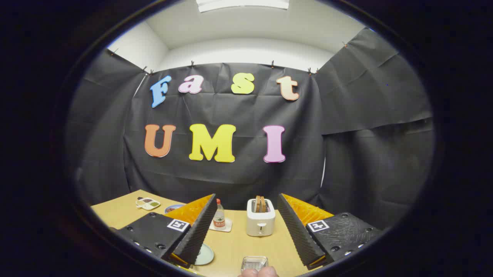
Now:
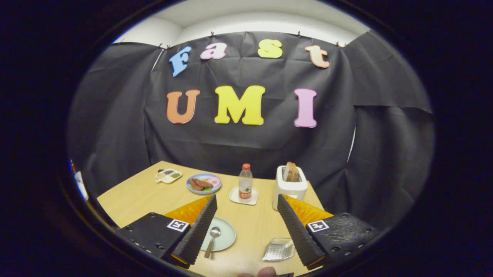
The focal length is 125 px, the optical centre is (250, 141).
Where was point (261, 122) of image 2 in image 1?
[232, 160]
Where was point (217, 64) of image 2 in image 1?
[193, 99]
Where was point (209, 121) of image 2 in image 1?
[184, 157]
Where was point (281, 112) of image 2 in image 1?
[251, 149]
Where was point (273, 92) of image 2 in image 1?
[243, 130]
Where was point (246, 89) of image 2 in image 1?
[218, 128]
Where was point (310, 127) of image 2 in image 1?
[279, 162]
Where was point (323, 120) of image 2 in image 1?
[293, 153]
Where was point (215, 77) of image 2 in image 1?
[190, 113]
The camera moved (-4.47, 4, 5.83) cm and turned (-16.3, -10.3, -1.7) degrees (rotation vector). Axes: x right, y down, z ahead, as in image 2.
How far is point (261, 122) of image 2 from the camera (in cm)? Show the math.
Match in image 1: (232, 160)
Lens distortion: small
With the camera's turn undone = (232, 160) rotated by (16.3, 10.3, 1.7) degrees = (255, 124)
Parallax in x = 255 − 261 = -6 px, too small to triangulate
Depth ≈ 82.0 cm
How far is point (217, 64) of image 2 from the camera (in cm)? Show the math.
Match in image 1: (193, 99)
Lens distortion: too large to triangulate
Depth ≈ 77.5 cm
